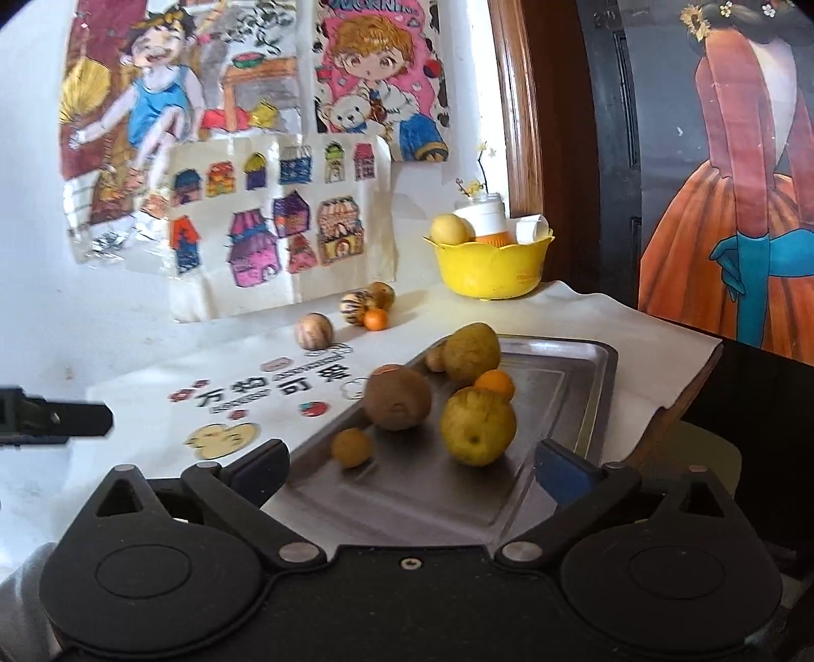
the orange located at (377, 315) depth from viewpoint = 51.4 cm.
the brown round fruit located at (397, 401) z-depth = 28.3 cm.
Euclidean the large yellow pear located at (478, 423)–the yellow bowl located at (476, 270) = 36.3 cm.
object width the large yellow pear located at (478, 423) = 5.0 cm.
